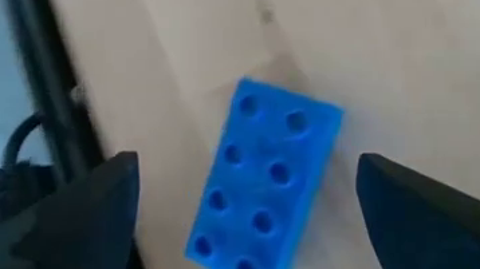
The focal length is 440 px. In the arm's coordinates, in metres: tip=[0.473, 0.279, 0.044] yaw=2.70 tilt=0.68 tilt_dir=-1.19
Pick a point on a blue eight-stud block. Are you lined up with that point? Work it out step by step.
Blue eight-stud block: pixel (262, 189)
Going straight down, the gripper lands at: (289, 165)
Error right in the picture: about -0.008 m
Error up in the picture: about -0.008 m
Picture right, in the arm's axes = (cos(yaw), sin(yaw)) = (cos(2.70), sin(2.70)) = (-0.904, 0.427)
Picture up, in the arm's axes = (-sin(yaw), cos(yaw)) = (-0.427, -0.904)
Move = error right * picture right + error up * picture up = -0.008 * (-0.904, 0.427) + (-0.008) * (-0.427, -0.904) = (0.011, 0.004) m
Target = tip + move = (0.473, 0.279) + (0.011, 0.004) = (0.484, 0.283) m
Length of the move = sqrt(0.011^2 + 0.004^2) = 0.012 m
Lined up (within 0.02 m)? 0.012 < 0.02, so yes
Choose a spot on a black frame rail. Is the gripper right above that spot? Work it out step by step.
Black frame rail: pixel (31, 16)
Going straight down, the gripper lands at: (289, 165)
Error right in the picture: about -0.140 m
Error up in the picture: about 0.068 m
Picture right, in the arm's axes = (cos(yaw), sin(yaw)) = (cos(2.70), sin(2.70)) = (-0.904, 0.427)
Picture up, in the arm's axes = (-sin(yaw), cos(yaw)) = (-0.427, -0.904)
Move = error right * picture right + error up * picture up = -0.140 * (-0.904, 0.427) + 0.068 * (-0.427, -0.904) = (0.098, -0.121) m
Target = tip + move = (0.473, 0.279) + (0.098, -0.121) = (0.571, 0.158) m
Length of the move = sqrt(0.098^2 + (-0.121)^2) = 0.156 m
Lined up (within 0.02 m)? 0.156 >= 0.02, so no
